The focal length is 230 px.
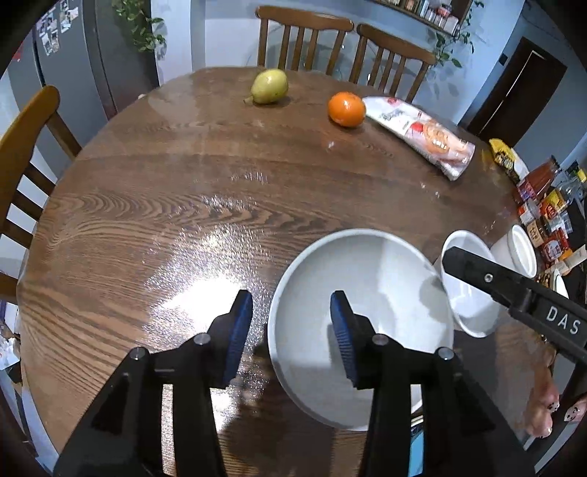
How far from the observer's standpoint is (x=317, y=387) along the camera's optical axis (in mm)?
119

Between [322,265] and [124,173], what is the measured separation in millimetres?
254

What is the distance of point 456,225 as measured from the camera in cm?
25.6

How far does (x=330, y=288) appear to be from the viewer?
16.7 cm

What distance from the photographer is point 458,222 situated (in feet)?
0.849

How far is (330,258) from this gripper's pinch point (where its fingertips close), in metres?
0.041

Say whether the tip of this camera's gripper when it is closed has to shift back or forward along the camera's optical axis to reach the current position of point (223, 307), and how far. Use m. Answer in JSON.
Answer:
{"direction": "forward", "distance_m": 0.036}

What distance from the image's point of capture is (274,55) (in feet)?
2.720

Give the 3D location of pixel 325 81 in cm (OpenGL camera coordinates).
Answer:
(6.5, 33.2, -38.5)

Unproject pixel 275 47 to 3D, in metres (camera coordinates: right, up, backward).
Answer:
(-0.094, 0.931, -0.795)

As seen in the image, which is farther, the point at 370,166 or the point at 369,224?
the point at 370,166

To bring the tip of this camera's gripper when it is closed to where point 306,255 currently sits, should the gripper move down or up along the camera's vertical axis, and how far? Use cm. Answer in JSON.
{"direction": "up", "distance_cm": 2.5}

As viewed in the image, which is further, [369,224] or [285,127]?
[285,127]

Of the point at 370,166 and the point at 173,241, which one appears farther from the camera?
the point at 370,166

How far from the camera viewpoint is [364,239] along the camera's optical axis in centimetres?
15.4

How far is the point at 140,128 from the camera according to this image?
249 millimetres

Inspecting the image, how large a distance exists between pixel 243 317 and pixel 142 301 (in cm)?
11.7

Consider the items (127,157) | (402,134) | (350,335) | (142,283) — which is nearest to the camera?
(350,335)

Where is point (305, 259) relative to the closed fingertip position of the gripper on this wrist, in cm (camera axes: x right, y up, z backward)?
(0.7, 2.2, -0.9)

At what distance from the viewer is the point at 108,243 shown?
16.8 centimetres

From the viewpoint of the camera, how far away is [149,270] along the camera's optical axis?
0.167 meters

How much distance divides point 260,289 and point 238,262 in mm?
30

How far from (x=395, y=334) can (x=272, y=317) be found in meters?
0.108

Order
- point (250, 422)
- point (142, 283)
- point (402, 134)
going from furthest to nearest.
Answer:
point (402, 134)
point (142, 283)
point (250, 422)

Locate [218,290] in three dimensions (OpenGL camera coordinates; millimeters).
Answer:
(-62, -41, -172)

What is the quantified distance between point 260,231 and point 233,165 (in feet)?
0.296

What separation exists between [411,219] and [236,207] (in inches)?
7.75
